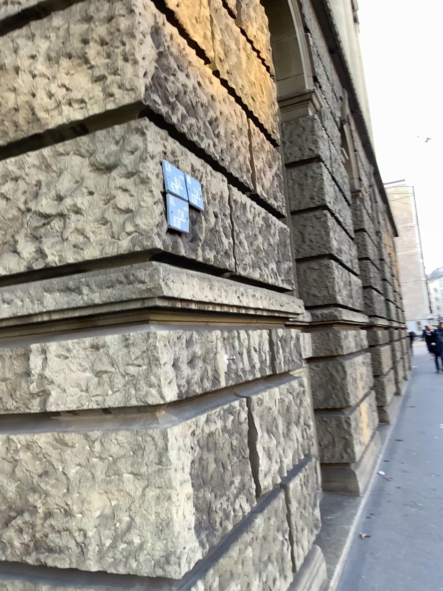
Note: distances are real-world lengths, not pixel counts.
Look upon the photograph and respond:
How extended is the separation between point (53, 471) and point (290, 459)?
56.2 inches

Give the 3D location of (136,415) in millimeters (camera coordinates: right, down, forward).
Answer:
(-291, 436, 1693)

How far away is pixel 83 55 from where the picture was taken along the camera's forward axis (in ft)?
5.81

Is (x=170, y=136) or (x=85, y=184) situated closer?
(x=85, y=184)

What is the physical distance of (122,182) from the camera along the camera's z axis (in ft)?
5.50

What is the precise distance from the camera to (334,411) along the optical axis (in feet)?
15.5

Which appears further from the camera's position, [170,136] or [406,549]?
[406,549]

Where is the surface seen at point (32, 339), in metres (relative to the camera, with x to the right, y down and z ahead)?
(-0.69, 0.18, 1.80)

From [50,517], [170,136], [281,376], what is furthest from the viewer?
[281,376]

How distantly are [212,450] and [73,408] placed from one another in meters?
0.53

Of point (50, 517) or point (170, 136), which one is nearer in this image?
point (50, 517)

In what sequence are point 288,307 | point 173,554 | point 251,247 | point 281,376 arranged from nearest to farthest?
point 173,554 → point 251,247 → point 281,376 → point 288,307

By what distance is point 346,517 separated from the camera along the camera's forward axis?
398cm

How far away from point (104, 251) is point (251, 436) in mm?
1083

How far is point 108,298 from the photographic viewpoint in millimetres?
1628

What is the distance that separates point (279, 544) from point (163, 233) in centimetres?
165

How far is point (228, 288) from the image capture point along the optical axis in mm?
2131

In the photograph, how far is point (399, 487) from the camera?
4801 mm

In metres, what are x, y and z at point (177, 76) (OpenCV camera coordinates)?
(-0.17, -0.86, 1.99)

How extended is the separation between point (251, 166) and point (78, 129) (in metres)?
1.27

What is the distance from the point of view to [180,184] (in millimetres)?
1833

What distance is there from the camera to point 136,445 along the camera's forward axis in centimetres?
156

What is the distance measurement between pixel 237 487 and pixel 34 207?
1.35 meters
